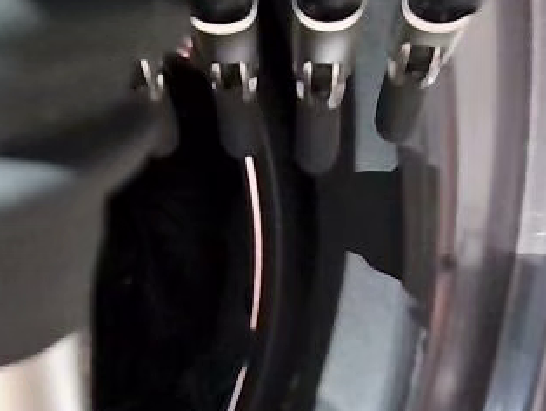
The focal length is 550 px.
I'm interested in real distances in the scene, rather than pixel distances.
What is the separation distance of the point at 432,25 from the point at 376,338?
0.362 ft

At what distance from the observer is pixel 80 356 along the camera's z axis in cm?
7.4

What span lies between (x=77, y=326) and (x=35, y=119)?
1.18 inches

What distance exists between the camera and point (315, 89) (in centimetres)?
15.3

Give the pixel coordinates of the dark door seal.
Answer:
[237,359]

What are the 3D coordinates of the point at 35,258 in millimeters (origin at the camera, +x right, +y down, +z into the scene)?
(-27, 6, 61)

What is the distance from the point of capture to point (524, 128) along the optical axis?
0.229 meters

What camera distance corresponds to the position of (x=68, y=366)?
0.072 metres

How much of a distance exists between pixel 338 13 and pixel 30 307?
0.096 meters

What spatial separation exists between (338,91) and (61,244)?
0.355 ft

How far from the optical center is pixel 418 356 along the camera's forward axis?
19.1 cm

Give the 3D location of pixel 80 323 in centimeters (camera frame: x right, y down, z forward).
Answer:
(-2.6, 1.6, 7.2)

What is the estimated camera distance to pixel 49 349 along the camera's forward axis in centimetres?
6.9

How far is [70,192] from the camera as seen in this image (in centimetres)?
6.0

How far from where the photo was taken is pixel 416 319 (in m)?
0.192
